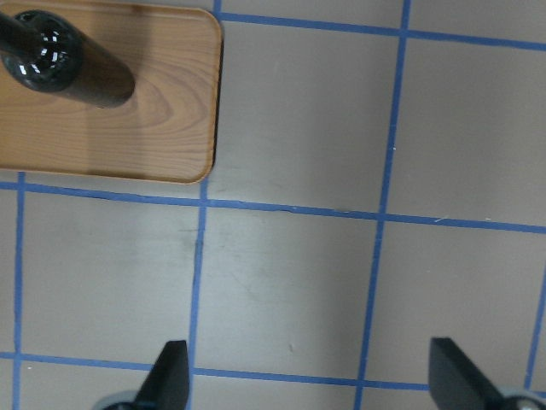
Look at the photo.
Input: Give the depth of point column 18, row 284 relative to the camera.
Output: Looks like 53.9cm.
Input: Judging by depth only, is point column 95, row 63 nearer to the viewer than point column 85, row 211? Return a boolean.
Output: true
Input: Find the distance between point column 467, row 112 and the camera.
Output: I'd say 52.2cm.
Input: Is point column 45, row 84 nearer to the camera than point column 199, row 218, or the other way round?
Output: Looks like point column 45, row 84.
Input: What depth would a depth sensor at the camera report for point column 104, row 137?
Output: Close to 51.6cm.
